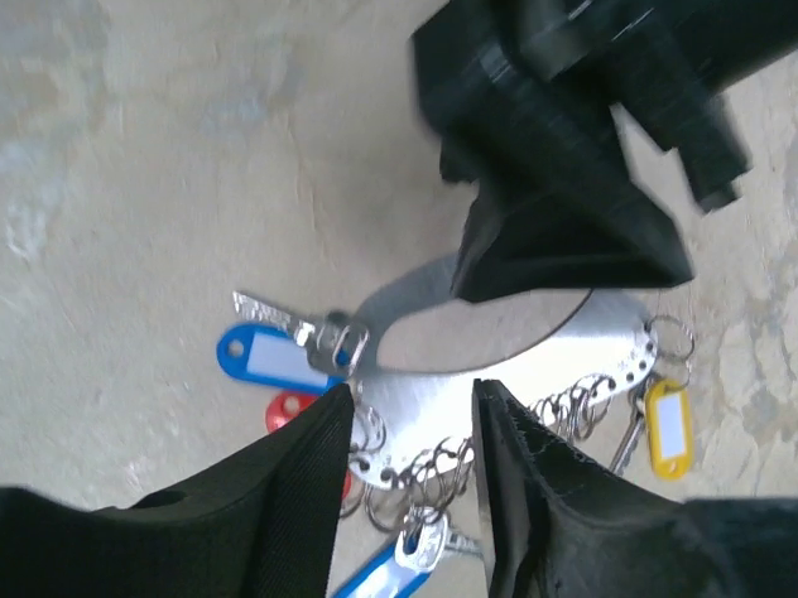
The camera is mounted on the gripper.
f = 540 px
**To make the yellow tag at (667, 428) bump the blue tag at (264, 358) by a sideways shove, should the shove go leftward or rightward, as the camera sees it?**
leftward

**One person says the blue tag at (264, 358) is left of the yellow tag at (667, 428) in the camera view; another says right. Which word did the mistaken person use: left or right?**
right

